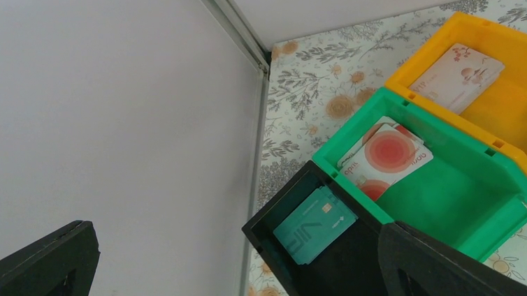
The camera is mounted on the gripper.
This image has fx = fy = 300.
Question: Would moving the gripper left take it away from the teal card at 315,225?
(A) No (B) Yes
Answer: (B)

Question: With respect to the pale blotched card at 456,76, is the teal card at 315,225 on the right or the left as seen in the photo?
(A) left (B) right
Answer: (A)

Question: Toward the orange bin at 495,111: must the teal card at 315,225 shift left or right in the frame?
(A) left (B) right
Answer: (B)

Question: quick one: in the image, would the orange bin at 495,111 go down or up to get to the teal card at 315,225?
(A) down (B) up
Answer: (A)

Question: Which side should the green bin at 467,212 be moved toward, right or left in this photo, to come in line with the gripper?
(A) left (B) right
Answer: (A)

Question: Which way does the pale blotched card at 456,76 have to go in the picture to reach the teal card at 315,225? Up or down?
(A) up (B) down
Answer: (B)

